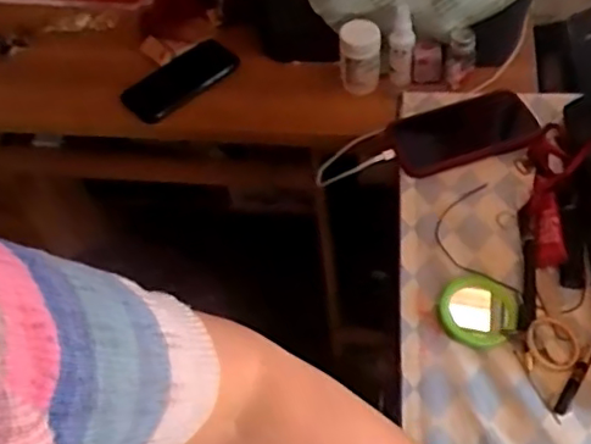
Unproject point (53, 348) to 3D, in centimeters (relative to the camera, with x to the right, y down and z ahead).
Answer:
(-9.0, 4.7, 26.7)

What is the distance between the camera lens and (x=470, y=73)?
1.00 m

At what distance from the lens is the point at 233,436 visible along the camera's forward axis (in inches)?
16.10

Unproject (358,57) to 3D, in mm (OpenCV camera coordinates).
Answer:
(87, -226, 963)

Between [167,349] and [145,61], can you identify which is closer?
[167,349]

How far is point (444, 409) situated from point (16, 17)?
1035 mm

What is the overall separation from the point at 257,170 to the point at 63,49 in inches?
15.15

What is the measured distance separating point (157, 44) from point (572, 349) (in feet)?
2.66

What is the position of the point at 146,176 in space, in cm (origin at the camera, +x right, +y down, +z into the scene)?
(-25.2, -7.8, 120.7)

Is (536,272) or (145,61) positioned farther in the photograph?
(145,61)

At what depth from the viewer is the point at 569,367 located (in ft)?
1.90

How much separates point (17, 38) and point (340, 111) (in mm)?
567

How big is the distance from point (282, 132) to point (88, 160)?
0.39 meters

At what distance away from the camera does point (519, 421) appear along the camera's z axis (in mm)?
558

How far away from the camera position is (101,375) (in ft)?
0.95

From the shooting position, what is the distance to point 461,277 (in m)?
0.64

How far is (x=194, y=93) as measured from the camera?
1069 millimetres

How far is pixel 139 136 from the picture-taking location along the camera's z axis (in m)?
1.05

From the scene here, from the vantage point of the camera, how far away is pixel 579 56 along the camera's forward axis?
1147 millimetres

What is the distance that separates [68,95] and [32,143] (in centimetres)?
14.6

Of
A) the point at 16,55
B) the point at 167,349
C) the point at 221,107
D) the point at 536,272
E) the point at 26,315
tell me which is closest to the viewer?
the point at 26,315

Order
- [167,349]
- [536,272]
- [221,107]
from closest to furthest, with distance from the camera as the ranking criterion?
[167,349]
[536,272]
[221,107]

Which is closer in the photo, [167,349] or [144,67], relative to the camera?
[167,349]
